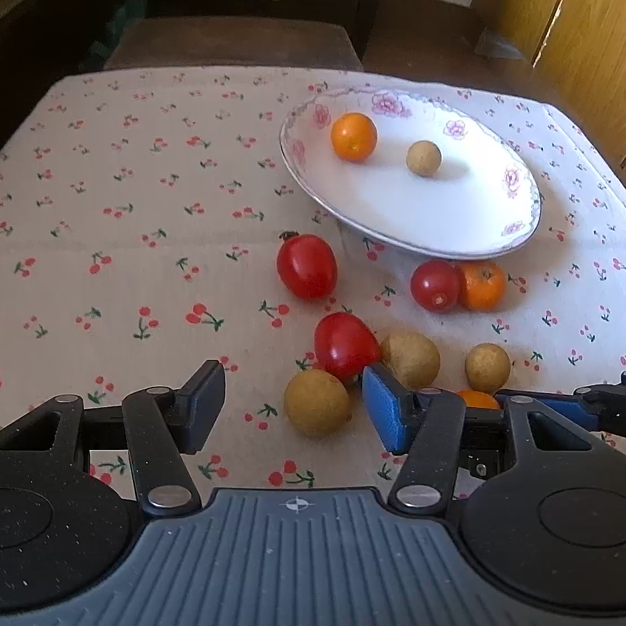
If the image is split into two equal columns numbered 0 and 1 from the left, which holds the white floral plate located at (477, 209), column 1 or column 0?
[1] column 0
[2] column 1
[2] column 1
Suppose another picture is butted against this photo's right edge. Is the cherry-print cloth located at (107, 258) nearer that shared border than the opposite edge?
[1] no
[2] yes
[1] no
Viewing this photo on a small screen that starts at the top and scrolls down, which of the red fruit located at (305, 260) or the brown round fruit located at (318, 405) comes into view first?
[1] the brown round fruit
[2] the red fruit
[2] the red fruit
